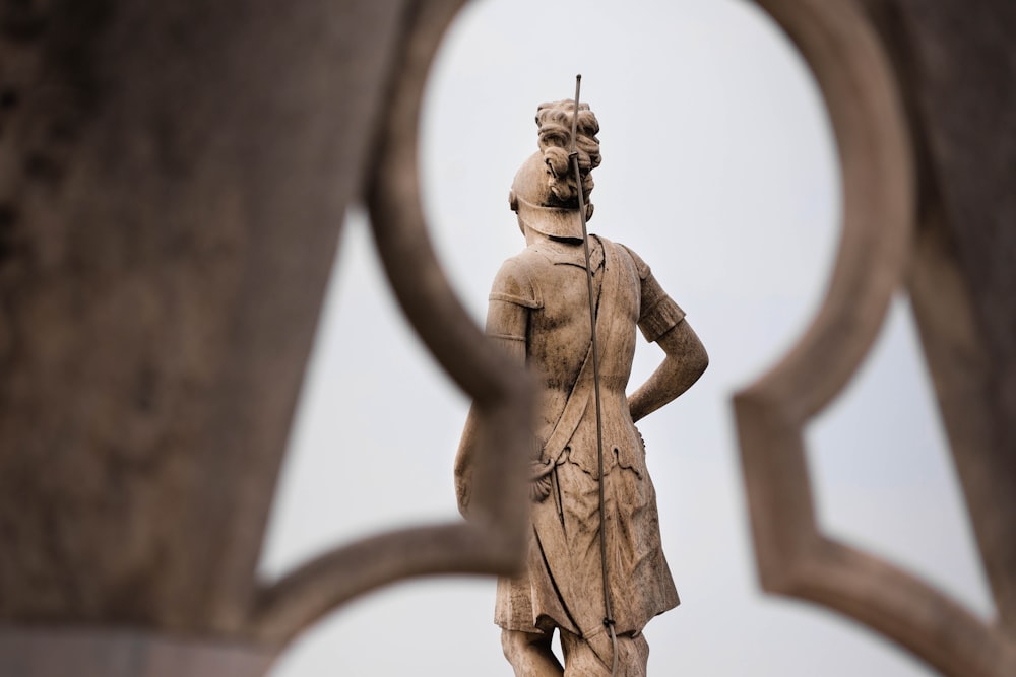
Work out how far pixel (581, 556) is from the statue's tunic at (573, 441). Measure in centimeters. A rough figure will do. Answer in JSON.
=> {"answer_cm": 31}
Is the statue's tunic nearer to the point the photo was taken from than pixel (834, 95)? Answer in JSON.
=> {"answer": false}
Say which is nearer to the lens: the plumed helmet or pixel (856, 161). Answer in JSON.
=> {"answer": "pixel (856, 161)"}
